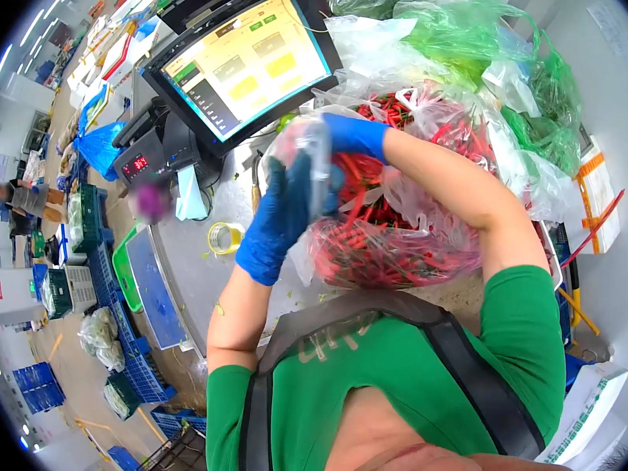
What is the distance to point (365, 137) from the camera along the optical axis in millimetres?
274

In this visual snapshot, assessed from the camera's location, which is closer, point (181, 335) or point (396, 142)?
point (396, 142)

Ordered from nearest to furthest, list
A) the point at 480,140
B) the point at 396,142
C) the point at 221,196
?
1. the point at 396,142
2. the point at 480,140
3. the point at 221,196

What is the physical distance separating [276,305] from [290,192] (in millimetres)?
460

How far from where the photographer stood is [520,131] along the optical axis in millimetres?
469

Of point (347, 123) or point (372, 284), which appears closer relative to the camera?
point (347, 123)

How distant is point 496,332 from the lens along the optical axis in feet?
0.555

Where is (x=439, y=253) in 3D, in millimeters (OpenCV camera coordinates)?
(201, 30, 351)

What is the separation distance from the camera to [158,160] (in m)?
0.618

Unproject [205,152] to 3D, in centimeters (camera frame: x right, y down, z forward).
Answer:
(-30.4, -22.7, 59.8)

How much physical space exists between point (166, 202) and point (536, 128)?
1303 millimetres

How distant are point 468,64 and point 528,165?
0.361m

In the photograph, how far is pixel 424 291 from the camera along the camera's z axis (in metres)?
1.381

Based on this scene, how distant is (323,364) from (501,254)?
224mm

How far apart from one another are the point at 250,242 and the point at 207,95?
0.423 m

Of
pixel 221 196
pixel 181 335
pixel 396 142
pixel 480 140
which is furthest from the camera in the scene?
pixel 181 335

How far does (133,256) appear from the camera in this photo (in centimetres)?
100.1

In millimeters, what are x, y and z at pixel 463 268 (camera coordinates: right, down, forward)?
(271, 61, 376)

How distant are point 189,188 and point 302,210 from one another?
515 mm

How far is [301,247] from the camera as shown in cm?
59.4

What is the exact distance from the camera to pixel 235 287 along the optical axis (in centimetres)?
30.7

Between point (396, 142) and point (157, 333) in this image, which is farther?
point (157, 333)

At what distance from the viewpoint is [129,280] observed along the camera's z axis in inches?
54.14
